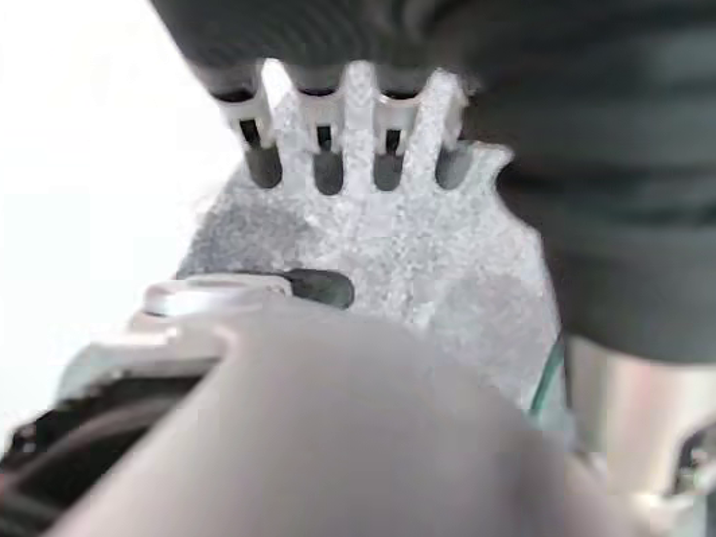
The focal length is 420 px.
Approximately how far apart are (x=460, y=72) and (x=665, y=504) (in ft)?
0.244

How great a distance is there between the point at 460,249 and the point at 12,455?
58.7 cm

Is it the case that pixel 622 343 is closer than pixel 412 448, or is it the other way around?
pixel 622 343

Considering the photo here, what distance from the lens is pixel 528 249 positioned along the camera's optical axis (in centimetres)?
64.6

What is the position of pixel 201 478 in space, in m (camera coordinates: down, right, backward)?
(0.050, -0.037, -0.099)

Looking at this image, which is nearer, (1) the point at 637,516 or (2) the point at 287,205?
(1) the point at 637,516

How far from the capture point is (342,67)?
0.085 m

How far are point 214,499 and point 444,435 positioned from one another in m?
0.059

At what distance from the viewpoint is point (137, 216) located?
1.974 feet

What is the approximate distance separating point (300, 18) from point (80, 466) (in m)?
0.116

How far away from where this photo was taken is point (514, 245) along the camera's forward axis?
2.113ft

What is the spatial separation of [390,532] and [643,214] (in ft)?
0.250

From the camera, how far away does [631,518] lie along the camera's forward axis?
2.67 inches

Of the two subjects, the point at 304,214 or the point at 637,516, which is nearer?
the point at 637,516

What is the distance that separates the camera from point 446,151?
168 millimetres

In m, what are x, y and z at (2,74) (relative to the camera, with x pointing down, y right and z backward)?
(-0.262, -0.482, -0.579)

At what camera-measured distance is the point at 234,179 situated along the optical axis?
0.610 m

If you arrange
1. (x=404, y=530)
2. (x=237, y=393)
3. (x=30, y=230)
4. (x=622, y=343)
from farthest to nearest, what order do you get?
(x=30, y=230), (x=237, y=393), (x=404, y=530), (x=622, y=343)

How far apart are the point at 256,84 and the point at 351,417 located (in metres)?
0.093

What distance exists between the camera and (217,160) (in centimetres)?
60.7

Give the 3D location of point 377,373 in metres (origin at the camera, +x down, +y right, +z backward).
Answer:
(0.036, 0.007, -0.141)

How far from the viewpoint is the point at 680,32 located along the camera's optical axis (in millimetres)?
42

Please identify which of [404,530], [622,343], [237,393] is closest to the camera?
[622,343]
